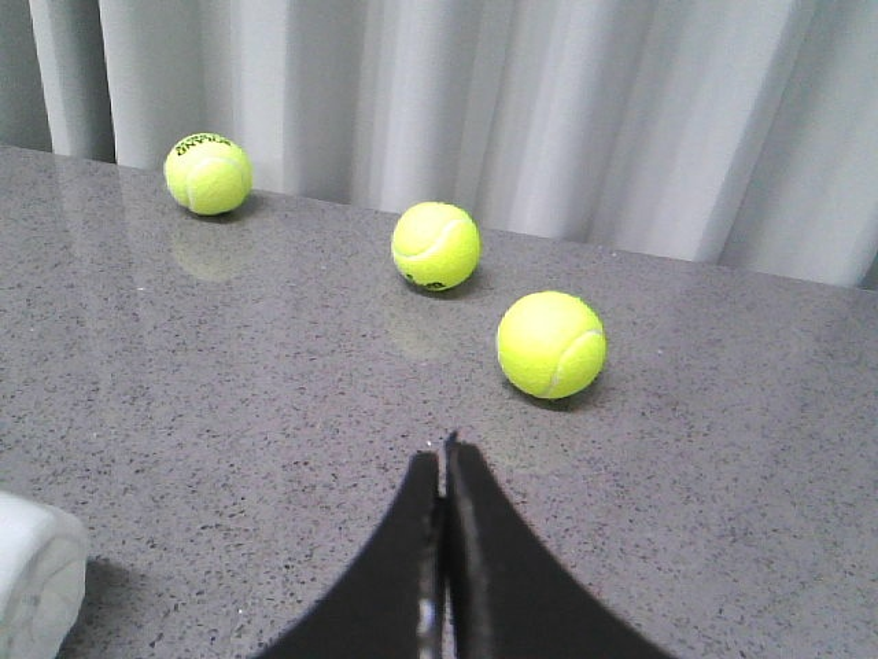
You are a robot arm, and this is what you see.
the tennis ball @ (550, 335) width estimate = 6.5cm.
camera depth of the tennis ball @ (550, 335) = 39.7cm.
